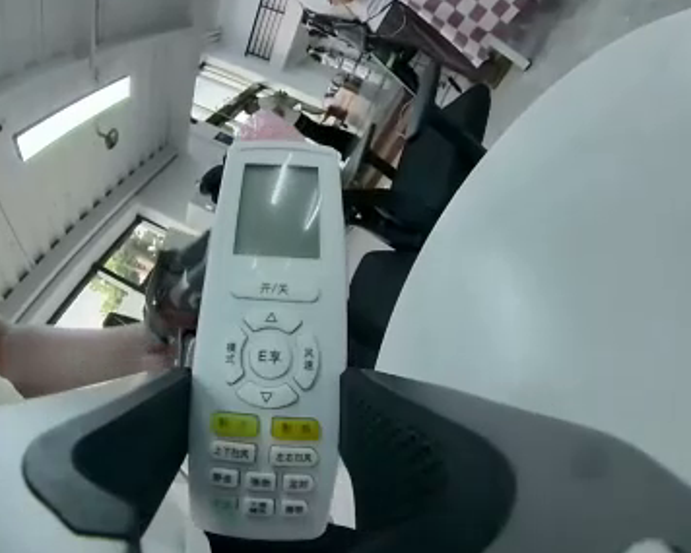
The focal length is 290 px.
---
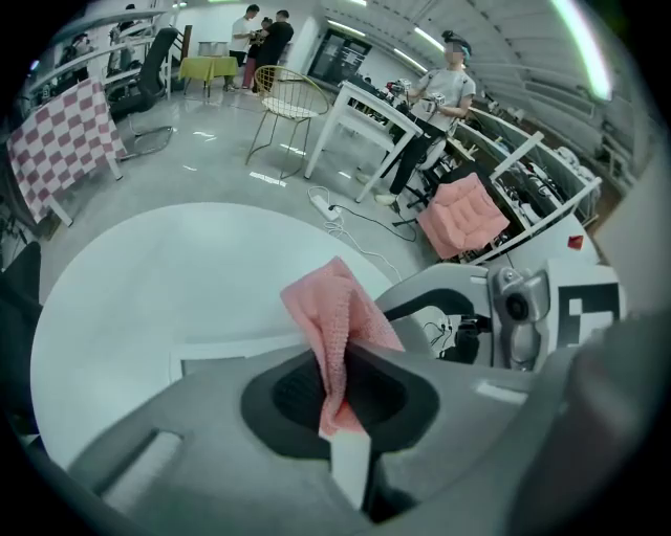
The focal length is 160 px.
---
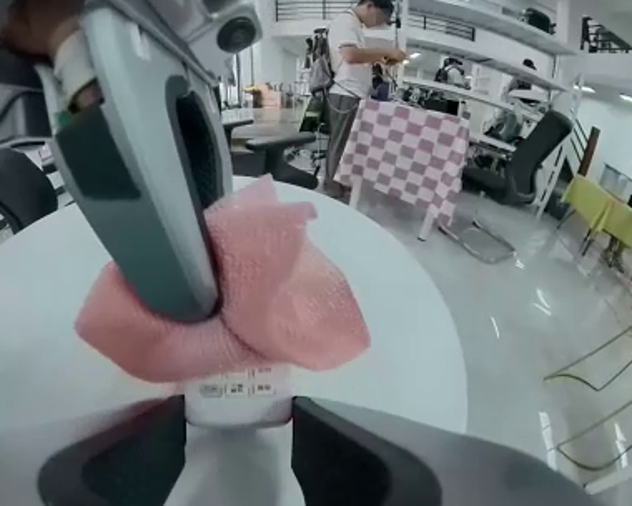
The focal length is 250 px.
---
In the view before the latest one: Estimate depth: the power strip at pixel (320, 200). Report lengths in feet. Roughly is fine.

approx. 4 feet

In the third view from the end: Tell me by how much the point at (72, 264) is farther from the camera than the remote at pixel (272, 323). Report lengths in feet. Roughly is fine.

approx. 7 feet

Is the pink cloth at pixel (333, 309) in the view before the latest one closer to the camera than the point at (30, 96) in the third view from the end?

yes

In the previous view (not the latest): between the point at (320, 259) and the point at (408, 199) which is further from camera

the point at (408, 199)

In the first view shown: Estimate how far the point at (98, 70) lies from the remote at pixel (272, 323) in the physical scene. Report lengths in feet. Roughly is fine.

approx. 10 feet

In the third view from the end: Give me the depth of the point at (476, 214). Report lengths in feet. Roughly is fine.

approx. 1 foot

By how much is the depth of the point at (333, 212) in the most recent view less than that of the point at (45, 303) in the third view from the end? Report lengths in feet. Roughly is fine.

5 feet

